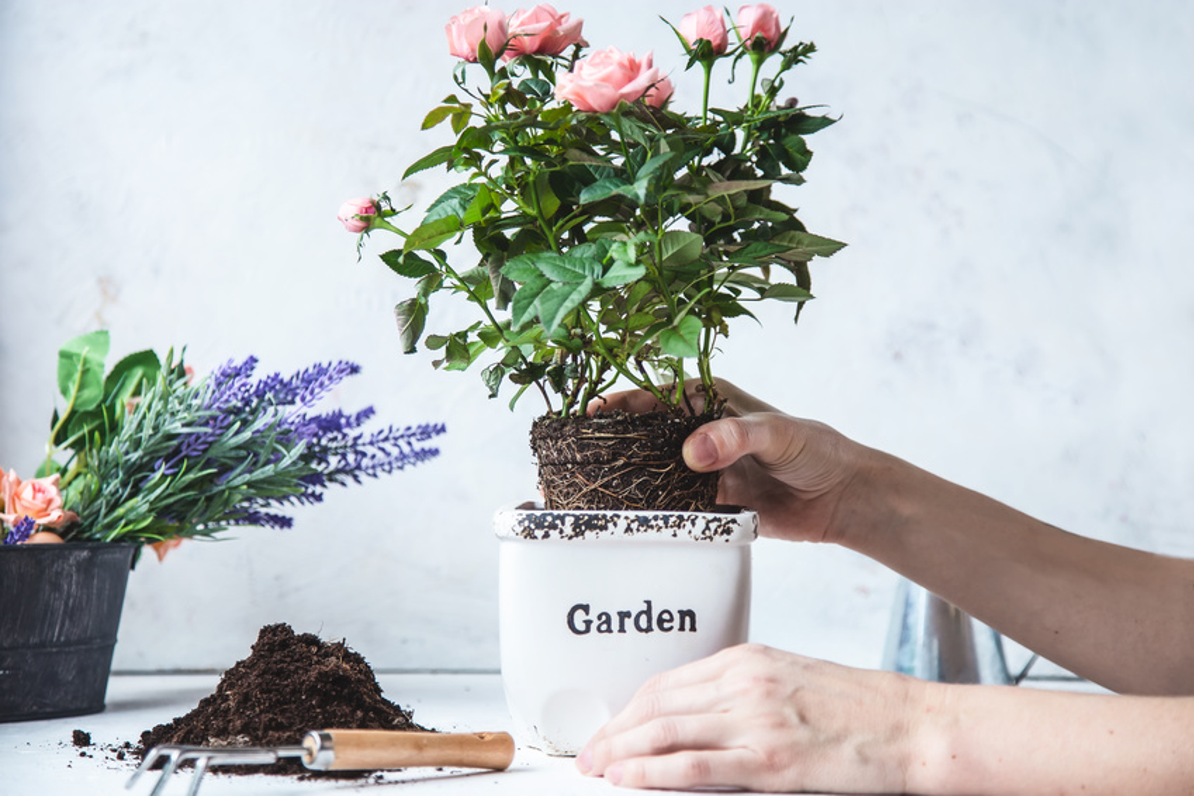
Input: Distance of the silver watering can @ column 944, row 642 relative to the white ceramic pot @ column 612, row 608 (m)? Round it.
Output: I'd say 0.42 m.
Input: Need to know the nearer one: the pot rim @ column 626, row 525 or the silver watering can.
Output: Going with the pot rim.
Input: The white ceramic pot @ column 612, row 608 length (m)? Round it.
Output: 0.16 m or so.
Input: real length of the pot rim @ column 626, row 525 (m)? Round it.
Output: Somewhere around 0.14 m.
